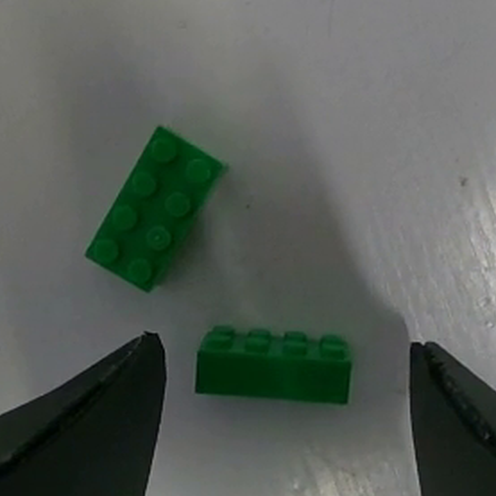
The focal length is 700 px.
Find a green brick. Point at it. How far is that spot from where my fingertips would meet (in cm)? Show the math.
Where the fingertips would meet: pixel (284, 354), depth ~ 14.9 cm
Green brick: pixel (138, 240), depth ~ 14.6 cm
Forward = object depth - fingertip depth = 14.6 - 14.9 = -0.3 cm
Right of the fingertips ~ -3.0 cm
Down from the fingertips ~ -2.4 cm
Distance = sqrt(forward**2 + right**2 + down**2) = sqrt((-0.3)**2 + (-3.0)**2 + (-2.4)**2) = 3.9 cm
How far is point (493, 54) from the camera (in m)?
0.149
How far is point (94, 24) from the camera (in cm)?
14.7
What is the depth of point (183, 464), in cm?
16.3
